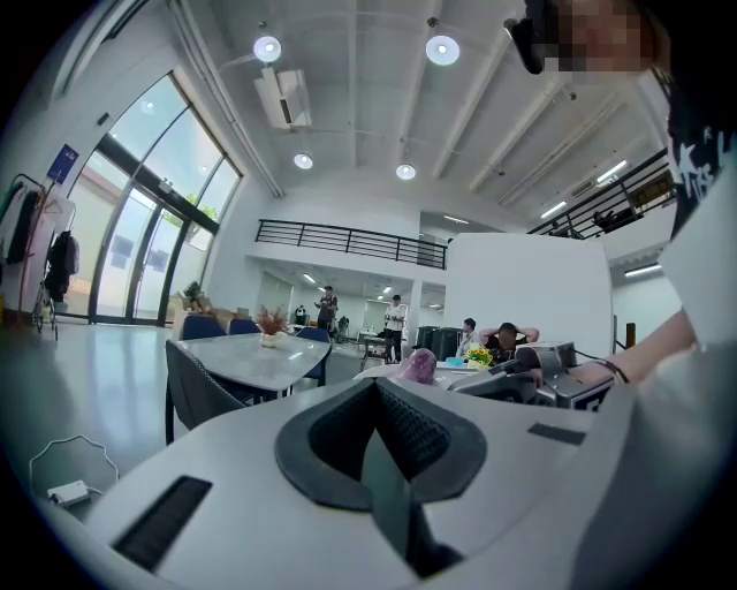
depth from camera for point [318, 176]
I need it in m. ~5.42m
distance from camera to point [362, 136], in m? ~4.21m
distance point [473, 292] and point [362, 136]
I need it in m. ~5.45m
